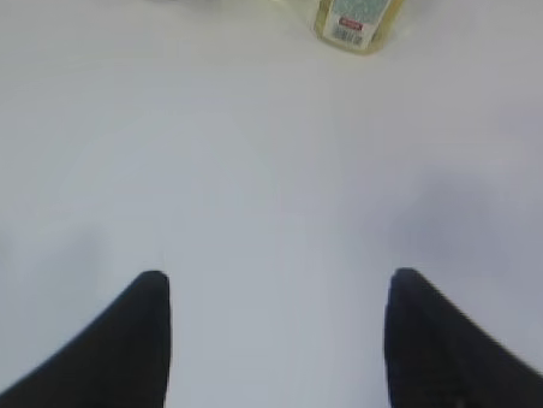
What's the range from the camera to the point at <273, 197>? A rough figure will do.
About 43 centimeters.
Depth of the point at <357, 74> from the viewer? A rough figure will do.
About 46 centimeters.
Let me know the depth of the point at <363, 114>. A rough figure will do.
About 45 centimeters.
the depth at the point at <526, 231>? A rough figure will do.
About 44 centimeters.
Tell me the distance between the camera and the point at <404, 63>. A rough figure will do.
About 47 centimeters.
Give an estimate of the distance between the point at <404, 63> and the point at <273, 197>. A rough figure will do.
About 16 centimeters.
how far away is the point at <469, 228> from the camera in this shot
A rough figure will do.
About 43 centimeters.
